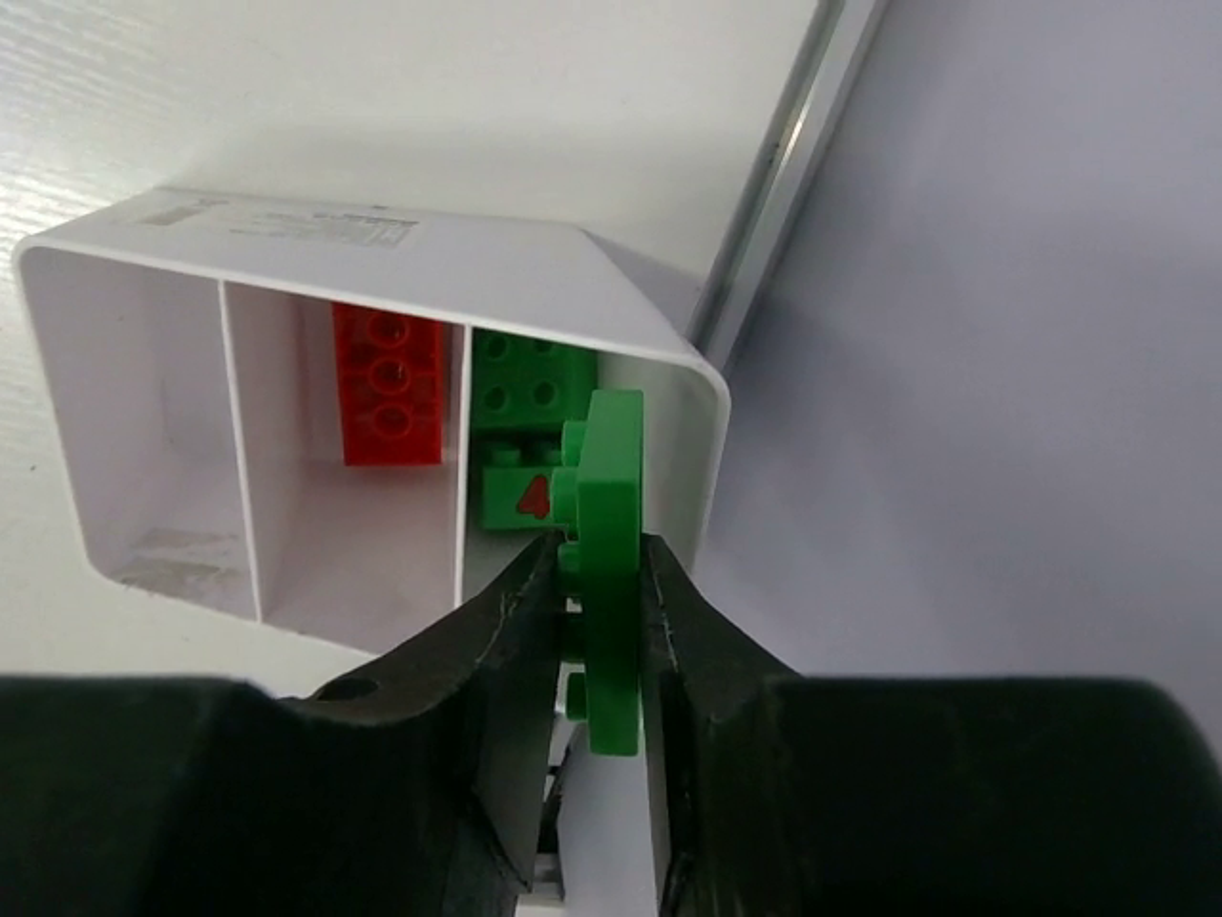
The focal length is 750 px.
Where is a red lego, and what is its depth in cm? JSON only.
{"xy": [388, 379], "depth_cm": 24.3}
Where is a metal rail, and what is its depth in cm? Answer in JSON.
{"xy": [774, 191], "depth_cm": 26.5}
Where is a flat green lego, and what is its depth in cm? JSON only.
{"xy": [613, 501], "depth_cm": 12.3}
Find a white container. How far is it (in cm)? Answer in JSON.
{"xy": [115, 287], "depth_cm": 20.4}
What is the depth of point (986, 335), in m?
0.203
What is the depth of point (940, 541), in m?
0.205
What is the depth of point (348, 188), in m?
0.233
